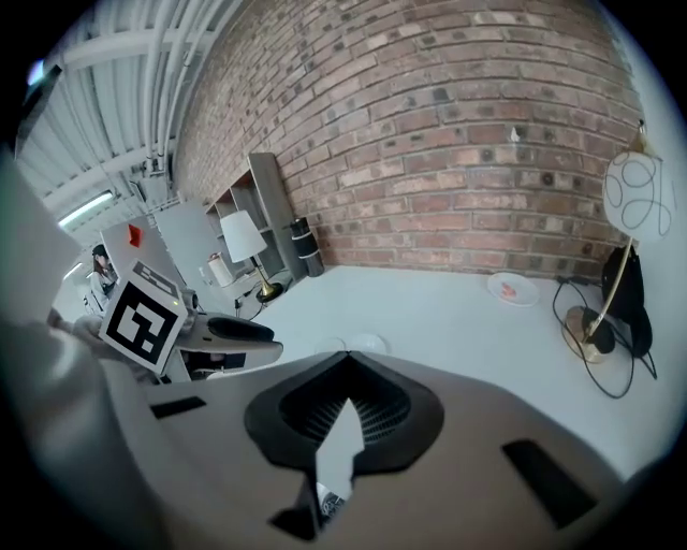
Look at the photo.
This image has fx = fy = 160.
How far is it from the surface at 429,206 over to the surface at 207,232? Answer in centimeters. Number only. 185.0
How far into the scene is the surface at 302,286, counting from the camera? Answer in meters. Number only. 0.662
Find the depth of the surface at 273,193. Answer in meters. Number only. 0.626
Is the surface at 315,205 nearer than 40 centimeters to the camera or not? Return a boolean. false
